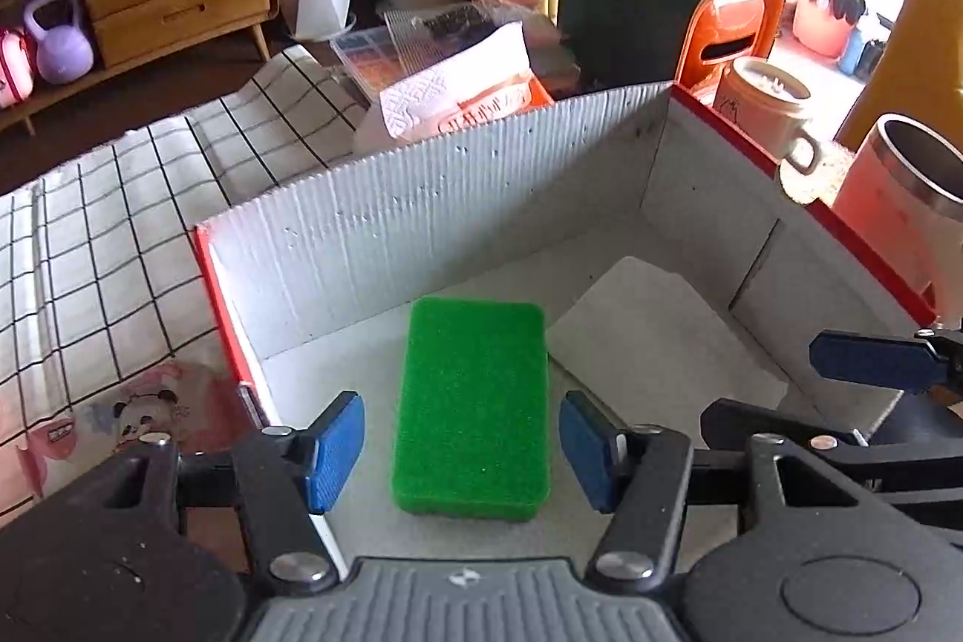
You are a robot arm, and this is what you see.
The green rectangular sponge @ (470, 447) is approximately 6.7 centimeters in width.
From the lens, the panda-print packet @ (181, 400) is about 25.6 centimeters away.
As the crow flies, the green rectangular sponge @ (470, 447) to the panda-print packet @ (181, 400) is 15.0 centimeters.
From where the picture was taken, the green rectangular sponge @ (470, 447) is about 23.4 centimeters away.
